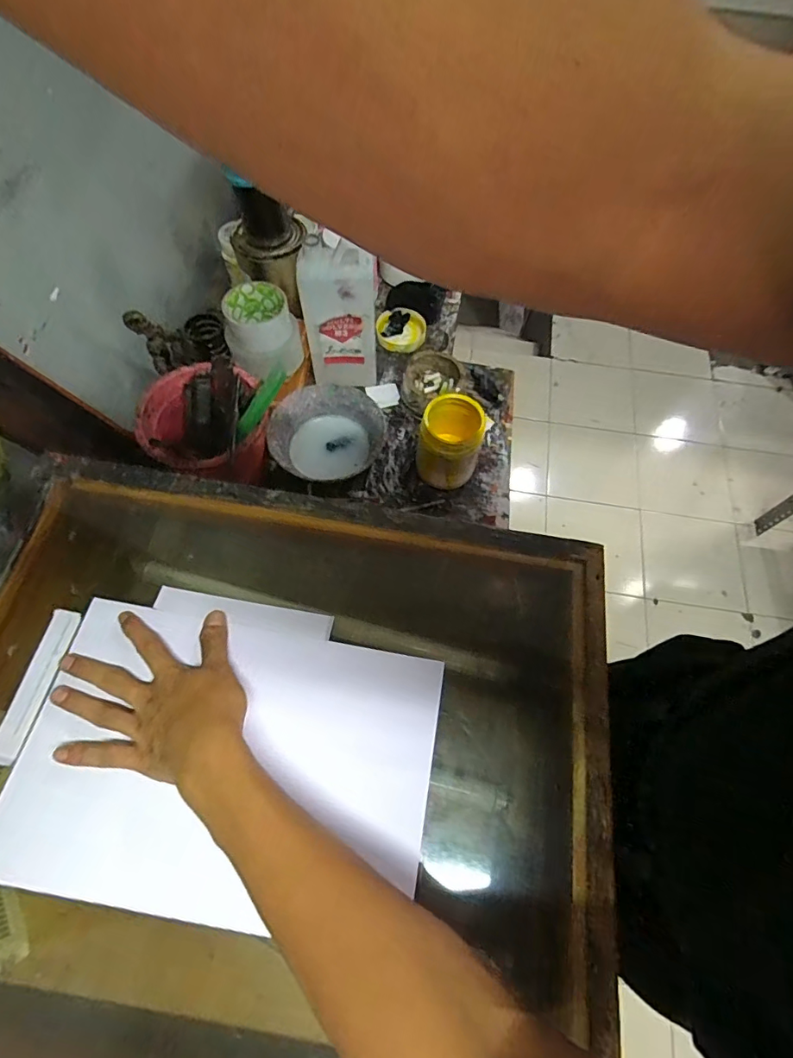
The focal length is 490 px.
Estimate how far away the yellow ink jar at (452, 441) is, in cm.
65.6
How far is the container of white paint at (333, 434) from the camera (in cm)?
68.3
